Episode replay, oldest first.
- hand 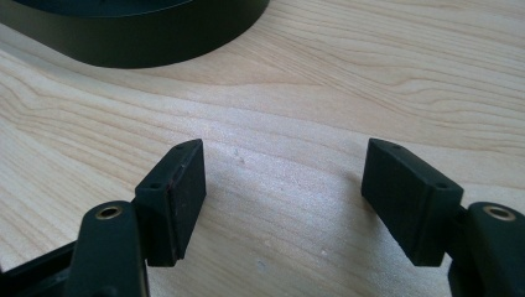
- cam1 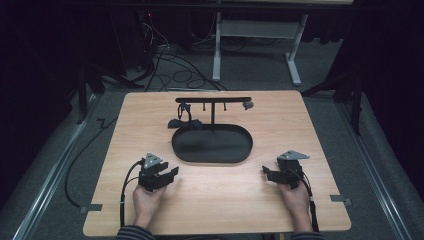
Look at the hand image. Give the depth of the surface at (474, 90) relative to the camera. ~0.128 m.
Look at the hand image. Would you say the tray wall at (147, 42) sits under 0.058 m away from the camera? No.
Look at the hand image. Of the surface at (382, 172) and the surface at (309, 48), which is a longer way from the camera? The surface at (309, 48).
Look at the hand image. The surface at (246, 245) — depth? ~0.096 m.
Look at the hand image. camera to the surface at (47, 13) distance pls ~0.116 m.
